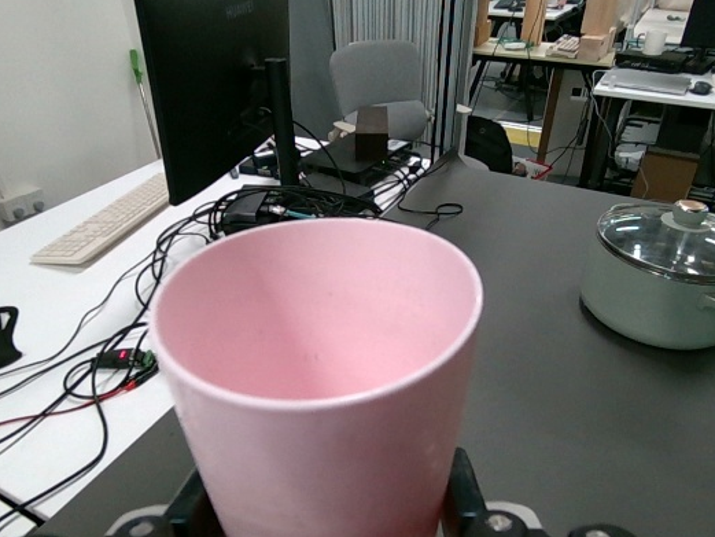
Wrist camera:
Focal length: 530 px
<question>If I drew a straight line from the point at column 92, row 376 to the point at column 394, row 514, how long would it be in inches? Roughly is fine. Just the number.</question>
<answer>30</answer>
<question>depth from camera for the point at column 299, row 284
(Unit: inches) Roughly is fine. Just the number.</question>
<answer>6</answer>
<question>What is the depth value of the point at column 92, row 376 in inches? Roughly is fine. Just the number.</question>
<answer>30</answer>
